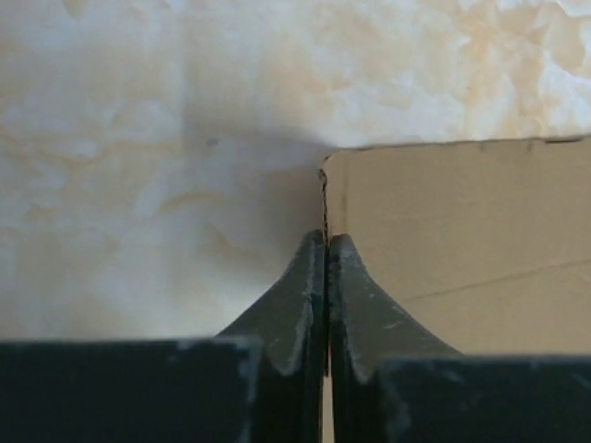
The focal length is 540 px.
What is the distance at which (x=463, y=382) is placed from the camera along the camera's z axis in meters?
0.03

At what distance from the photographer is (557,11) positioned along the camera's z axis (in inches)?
8.75

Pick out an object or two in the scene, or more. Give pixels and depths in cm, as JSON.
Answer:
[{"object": "cardboard", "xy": [543, 220], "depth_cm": 23.4}]

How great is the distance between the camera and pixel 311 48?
17.6cm

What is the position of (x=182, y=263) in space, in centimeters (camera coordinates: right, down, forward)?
(-3.4, 1.2, 16.9)

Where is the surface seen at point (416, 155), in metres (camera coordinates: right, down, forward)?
(0.046, -0.025, 0.200)

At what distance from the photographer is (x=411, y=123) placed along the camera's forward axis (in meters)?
0.20

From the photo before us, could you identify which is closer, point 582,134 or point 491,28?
point 491,28

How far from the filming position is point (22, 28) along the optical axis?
0.14 meters

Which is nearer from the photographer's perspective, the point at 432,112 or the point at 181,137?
the point at 181,137

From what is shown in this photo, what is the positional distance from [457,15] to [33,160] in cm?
15.7

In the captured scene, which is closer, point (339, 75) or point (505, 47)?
point (339, 75)

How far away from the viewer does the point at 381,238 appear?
19.8 centimetres

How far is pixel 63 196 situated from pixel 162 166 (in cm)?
2.8

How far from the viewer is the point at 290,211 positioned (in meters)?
0.18

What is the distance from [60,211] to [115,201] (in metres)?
0.01

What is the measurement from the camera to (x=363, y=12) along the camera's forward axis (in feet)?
0.60

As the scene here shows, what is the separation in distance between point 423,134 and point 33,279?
0.456ft
